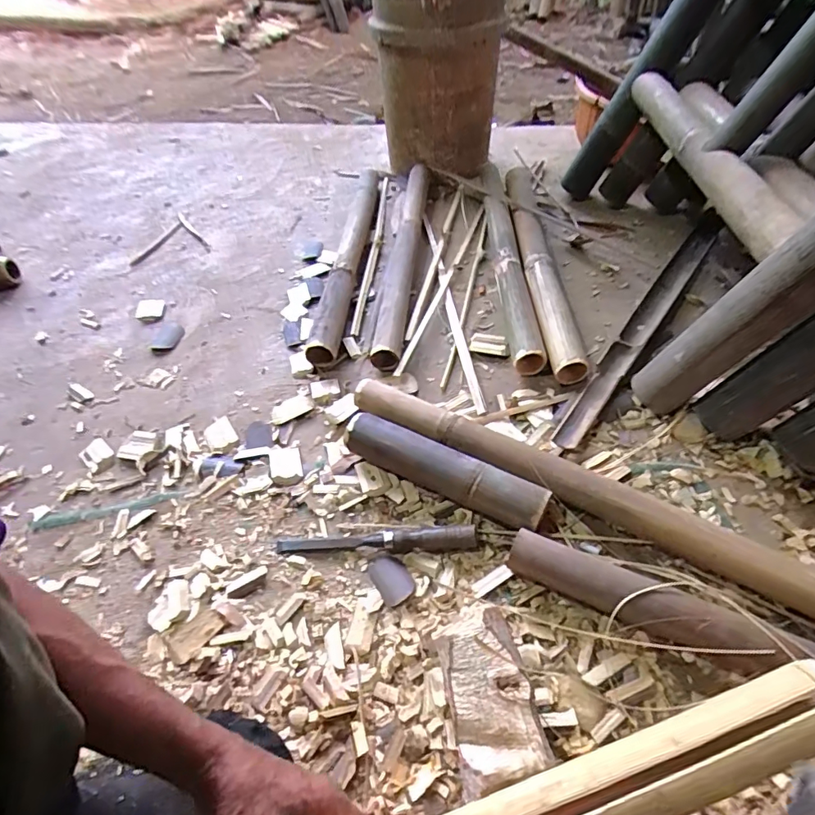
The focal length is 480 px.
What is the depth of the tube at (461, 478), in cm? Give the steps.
Endpoints: (346, 428), (544, 514)
Physical size ~ 27.7 cm
Apparent size = sqrt((544 - 346)**2 + (514 - 428)**2) = 216 px
Distance from the camera = focal length * physical size / apparent size = 480 * 27.7 / 216 = 61.6 cm
